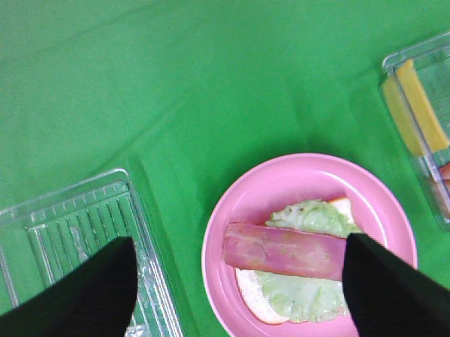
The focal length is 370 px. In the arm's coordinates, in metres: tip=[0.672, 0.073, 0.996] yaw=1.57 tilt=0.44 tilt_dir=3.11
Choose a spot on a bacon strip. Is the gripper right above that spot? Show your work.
Bacon strip: pixel (285, 250)
Where the gripper would land: (228, 214)
Offset right in the image: about 0.055 m
Offset up in the image: about -0.033 m
Image right, in the arm's axes = (cos(yaw), sin(yaw)) = (cos(1.57), sin(1.57)) = (0.001, 1.000)
Image up, in the arm's axes = (-sin(yaw), cos(yaw)) = (-1.000, 0.001)
Move = offset right * image right + offset up * image up = 0.055 * (0.001, 1.000) + (-0.033) * (-1.000, 0.001) = (0.033, 0.055) m
New position = tip + move = (0.672, 0.073) + (0.033, 0.055) = (0.705, 0.128) m
Distance to move = sqrt(0.033^2 + 0.055^2) = 0.064 m
Lined up (within 0.02 m)? 0.064 >= 0.02, so no
